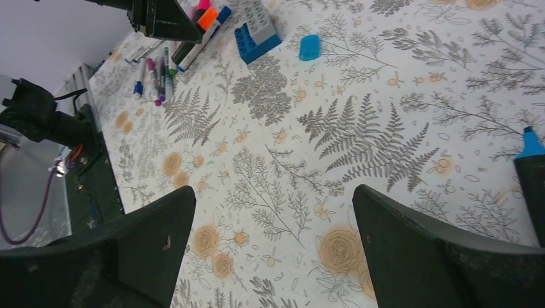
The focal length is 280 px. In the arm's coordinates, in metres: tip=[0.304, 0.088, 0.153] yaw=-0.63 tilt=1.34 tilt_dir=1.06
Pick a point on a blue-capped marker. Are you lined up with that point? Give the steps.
Blue-capped marker: pixel (530, 158)
Going straight down, the gripper lands at: (347, 233)
Gap right in the picture ≈ 0.149 m
Gap up in the picture ≈ 0.040 m
Picture right, in the arm's axes = (cos(yaw), sin(yaw)) = (cos(-0.63), sin(-0.63)) = (0.808, -0.589)
Picture up, in the arm's axes = (-sin(yaw), cos(yaw)) = (0.589, 0.808)
Move = gap right · picture right + gap up · picture up = 0.149 · (0.808, -0.589) + 0.040 · (0.589, 0.808) = (0.144, -0.055) m
Target = tip + move = (0.304, 0.088) + (0.144, -0.055) = (0.448, 0.033) m
Length of the move = √(0.144² + (-0.055)²) = 0.154 m
Lined up (within 0.02 m)? 0.154 ≥ 0.02, so no
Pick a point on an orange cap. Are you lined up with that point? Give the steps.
Orange cap: pixel (207, 19)
Going straight down, the gripper lands at: (347, 233)
Gap right in the picture ≈ -0.185 m
Gap up in the picture ≈ 0.360 m
Picture right, in the arm's axes = (cos(yaw), sin(yaw)) = (cos(-0.63), sin(-0.63)) = (0.808, -0.589)
Picture up, in the arm's axes = (-sin(yaw), cos(yaw)) = (0.589, 0.808)
Move = gap right · picture right + gap up · picture up = -0.185 · (0.808, -0.589) + 0.360 · (0.589, 0.808) = (0.063, 0.400) m
Target = tip + move = (0.304, 0.088) + (0.063, 0.400) = (0.367, 0.488) m
Length of the move = √(0.063² + 0.400²) = 0.405 m
Lined up (within 0.02 m)? 0.405 ≥ 0.02, so no
